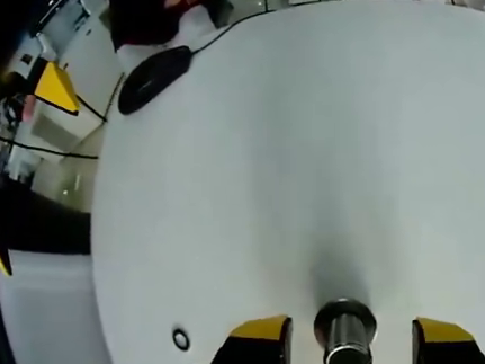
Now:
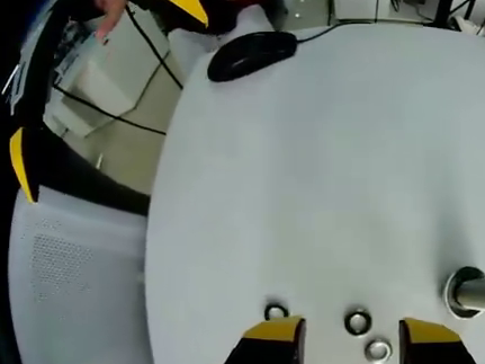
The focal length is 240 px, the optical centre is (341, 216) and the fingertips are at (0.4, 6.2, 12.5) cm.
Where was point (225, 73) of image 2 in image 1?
[135, 101]
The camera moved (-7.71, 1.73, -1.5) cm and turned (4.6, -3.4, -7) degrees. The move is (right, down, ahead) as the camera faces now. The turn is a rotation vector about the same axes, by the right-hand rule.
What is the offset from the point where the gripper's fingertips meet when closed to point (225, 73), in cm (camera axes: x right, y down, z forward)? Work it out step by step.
Same point in image 1: (135, 101)
Lens distortion: too large to triangulate
Depth ≈ 20.3 cm
Right of the camera ≈ -12.5 cm
Down from the camera ≈ -15.4 cm
From the fingertips = (right, down, depth) − fingertips = (-12.5, -15.4, 20.3) − (0.4, 6.2, 12.5) = (-12.9, -21.6, 7.8) cm
Between the fingers? no
